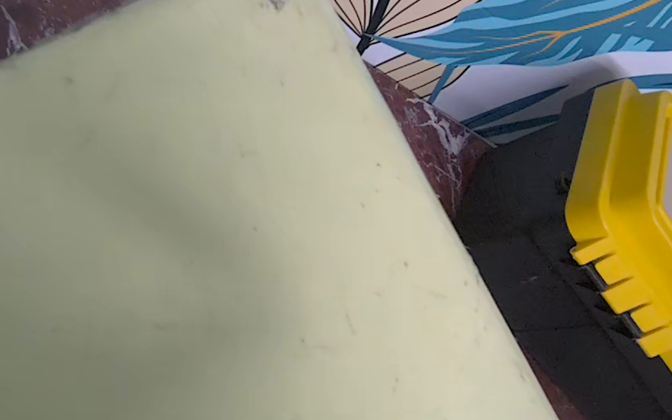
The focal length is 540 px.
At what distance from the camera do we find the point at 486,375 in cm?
18.1

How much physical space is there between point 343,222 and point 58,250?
0.076 metres

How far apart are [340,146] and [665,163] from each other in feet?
1.276

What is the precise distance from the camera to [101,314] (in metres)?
0.098

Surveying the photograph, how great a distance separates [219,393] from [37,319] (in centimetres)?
4.0

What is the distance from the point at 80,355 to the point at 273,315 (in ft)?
0.149

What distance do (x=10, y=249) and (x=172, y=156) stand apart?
0.126ft

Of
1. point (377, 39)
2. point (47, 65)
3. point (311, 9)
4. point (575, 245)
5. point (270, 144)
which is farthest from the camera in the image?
point (377, 39)

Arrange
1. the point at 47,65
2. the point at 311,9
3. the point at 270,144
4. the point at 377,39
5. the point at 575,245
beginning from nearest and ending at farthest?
the point at 47,65 < the point at 270,144 < the point at 311,9 < the point at 575,245 < the point at 377,39

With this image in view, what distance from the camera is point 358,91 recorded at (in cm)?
16.4

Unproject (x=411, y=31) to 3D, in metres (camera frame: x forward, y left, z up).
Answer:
(0.525, -0.067, 0.158)

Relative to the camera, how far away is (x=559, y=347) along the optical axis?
565mm

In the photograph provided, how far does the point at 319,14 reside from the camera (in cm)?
15.9

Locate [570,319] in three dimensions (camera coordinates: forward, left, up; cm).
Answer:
(52.6, -20.4, -9.1)

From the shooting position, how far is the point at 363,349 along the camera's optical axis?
146mm

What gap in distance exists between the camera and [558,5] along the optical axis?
49.2 cm

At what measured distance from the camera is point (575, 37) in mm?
527

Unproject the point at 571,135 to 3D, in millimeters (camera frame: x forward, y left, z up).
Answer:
(507, -200, 62)

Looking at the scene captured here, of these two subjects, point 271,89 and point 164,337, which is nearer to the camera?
point 164,337

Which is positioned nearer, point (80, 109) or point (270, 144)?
point (80, 109)

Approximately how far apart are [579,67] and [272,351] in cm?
53.1

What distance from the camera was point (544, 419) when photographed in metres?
0.199
